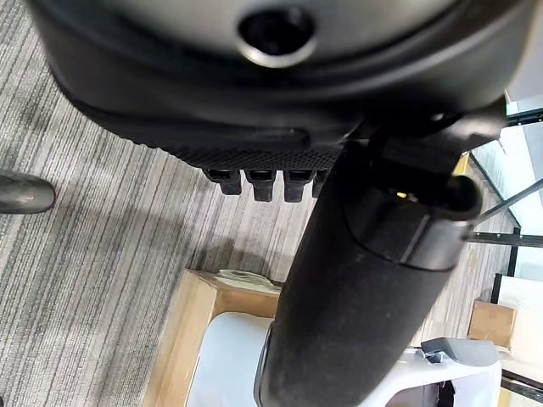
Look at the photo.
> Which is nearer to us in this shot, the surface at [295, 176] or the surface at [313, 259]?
surface at [313, 259]
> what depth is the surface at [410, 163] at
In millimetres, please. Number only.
70
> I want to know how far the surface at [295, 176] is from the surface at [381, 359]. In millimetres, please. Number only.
109
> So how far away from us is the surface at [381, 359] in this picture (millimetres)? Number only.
82
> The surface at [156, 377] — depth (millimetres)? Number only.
552
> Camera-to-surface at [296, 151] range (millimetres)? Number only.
79
